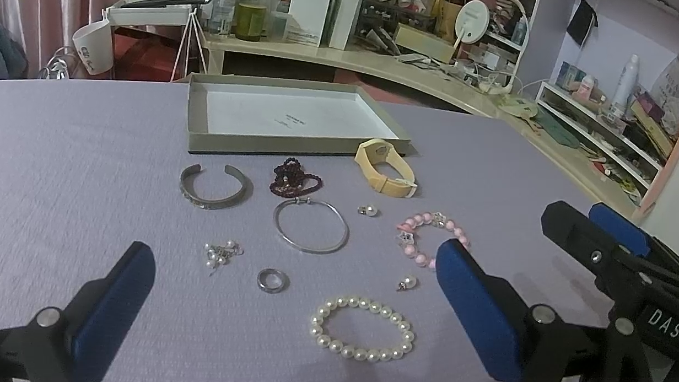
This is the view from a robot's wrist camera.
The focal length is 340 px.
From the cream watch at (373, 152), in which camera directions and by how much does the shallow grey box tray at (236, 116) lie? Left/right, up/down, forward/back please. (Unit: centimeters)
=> 18.2 centimetres to the left, 5.2 centimetres up, 6.1 centimetres forward.
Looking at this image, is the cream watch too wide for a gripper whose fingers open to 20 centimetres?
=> Nope.
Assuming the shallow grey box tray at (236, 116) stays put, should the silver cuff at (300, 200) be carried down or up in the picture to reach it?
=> Up.
